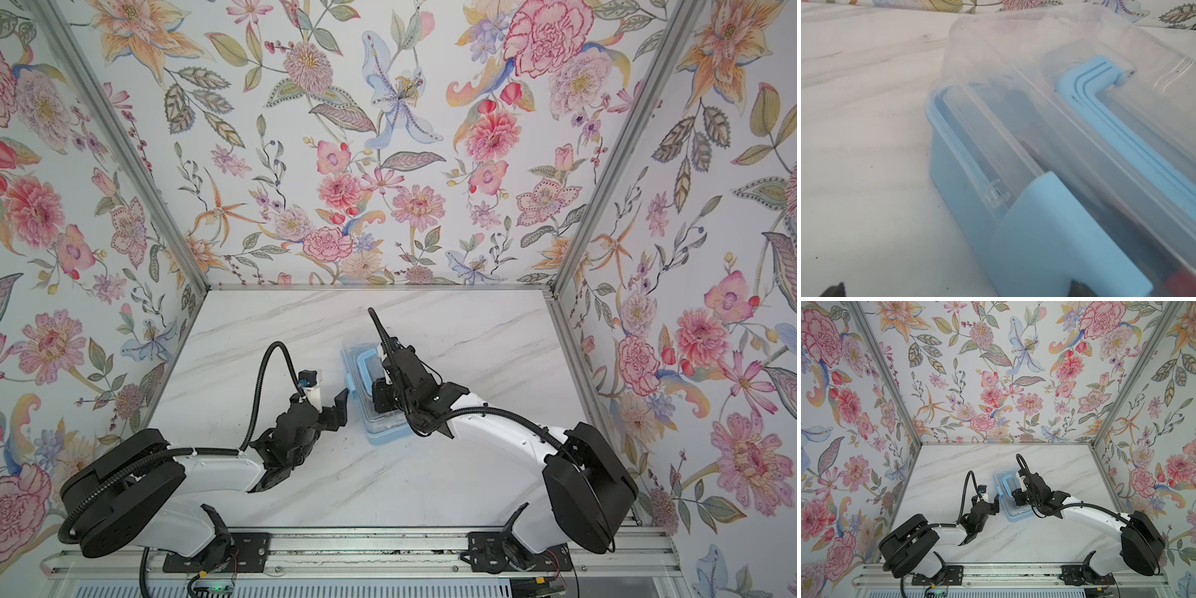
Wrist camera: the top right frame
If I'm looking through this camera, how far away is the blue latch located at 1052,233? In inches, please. 4.3in
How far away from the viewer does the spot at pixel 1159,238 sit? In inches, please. 4.5in
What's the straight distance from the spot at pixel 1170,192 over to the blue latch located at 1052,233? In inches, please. 1.8in
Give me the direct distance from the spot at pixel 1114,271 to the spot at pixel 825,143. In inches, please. 9.2in
